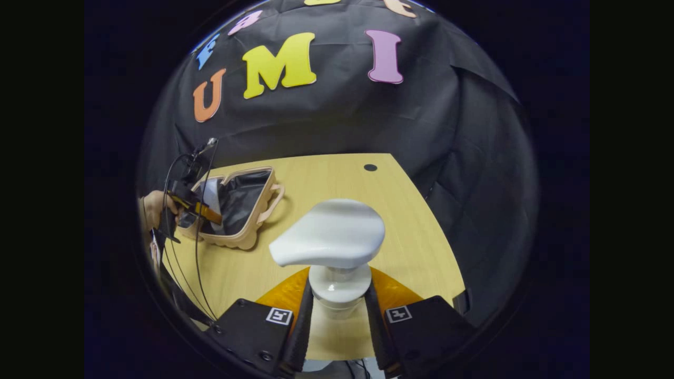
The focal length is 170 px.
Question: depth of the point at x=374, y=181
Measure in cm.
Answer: Roughly 61.3 cm

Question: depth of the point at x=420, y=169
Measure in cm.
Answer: Roughly 89.3 cm

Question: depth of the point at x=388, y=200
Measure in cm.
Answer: Roughly 53.1 cm

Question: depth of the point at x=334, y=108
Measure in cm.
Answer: Roughly 63.0 cm

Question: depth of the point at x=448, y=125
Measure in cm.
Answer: Roughly 67.4 cm

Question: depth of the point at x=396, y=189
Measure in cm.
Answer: Roughly 57.3 cm

